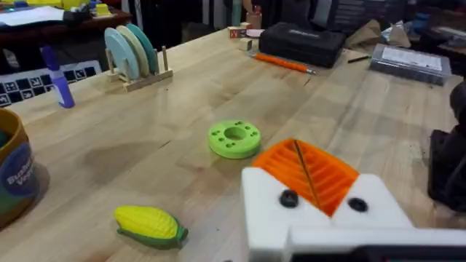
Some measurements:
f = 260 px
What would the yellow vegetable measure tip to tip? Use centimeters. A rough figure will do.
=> 9 cm end to end.
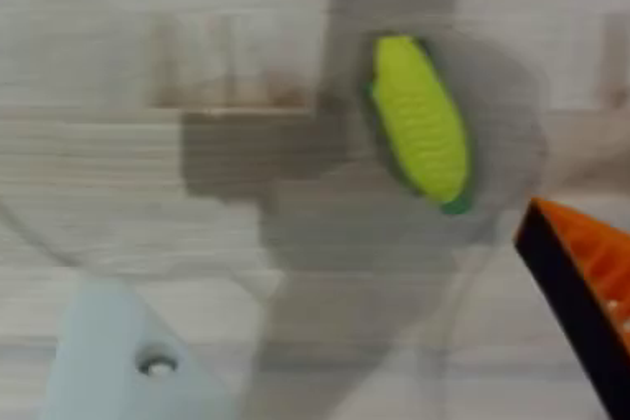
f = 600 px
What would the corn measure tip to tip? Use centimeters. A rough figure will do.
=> 10 cm end to end.
